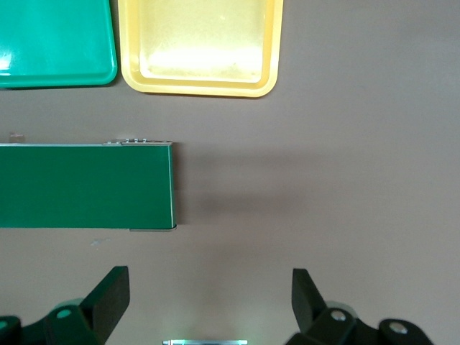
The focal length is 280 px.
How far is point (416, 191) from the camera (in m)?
0.553
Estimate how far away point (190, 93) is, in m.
0.506
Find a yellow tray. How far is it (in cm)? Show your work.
Position in the image: (192, 47)
Endpoints: (121, 48), (279, 48)
Size in pixels = 279 - 121 = 158 px
Real size ≈ 26.5 cm
Depth = focal length * real size / size in pixels = 280 * 26.5 / 158 = 47.0 cm
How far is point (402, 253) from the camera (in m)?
0.587
